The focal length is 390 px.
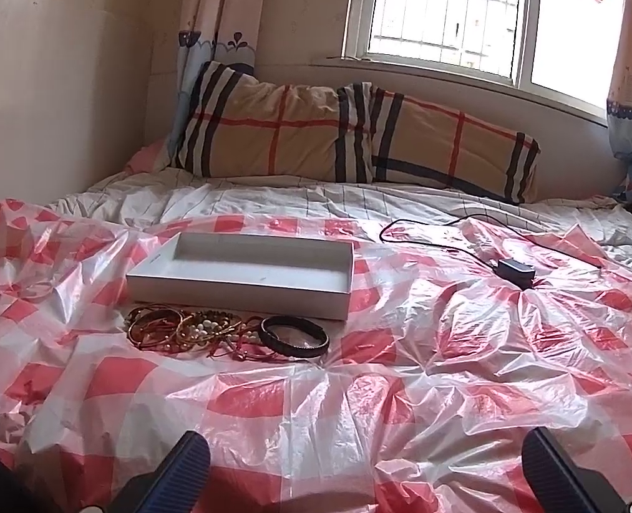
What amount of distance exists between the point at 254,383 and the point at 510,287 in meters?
0.419

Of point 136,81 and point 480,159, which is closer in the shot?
point 480,159

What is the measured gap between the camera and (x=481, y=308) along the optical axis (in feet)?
1.488

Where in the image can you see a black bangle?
(294, 336)

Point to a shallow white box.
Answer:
(244,278)

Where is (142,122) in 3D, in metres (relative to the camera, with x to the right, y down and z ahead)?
(-0.711, -0.570, 1.396)

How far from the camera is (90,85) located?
1.026 m

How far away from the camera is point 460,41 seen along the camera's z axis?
135.5 cm

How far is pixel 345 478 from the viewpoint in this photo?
0.204m

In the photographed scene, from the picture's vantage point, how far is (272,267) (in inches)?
23.05

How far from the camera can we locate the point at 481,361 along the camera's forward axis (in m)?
0.354

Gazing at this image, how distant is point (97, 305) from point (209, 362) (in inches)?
8.79

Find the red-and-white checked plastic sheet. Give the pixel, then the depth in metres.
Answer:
(489, 372), 0.338 metres

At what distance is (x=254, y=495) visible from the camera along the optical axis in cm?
18.6

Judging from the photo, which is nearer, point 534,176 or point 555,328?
point 555,328

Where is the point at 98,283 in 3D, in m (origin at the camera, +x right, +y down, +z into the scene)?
(-0.316, 0.024, 0.495)

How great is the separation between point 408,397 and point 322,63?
128.2 cm

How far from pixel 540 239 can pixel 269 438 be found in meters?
0.813

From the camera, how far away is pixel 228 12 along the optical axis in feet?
3.795

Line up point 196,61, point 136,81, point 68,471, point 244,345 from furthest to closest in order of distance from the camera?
1. point 136,81
2. point 196,61
3. point 244,345
4. point 68,471
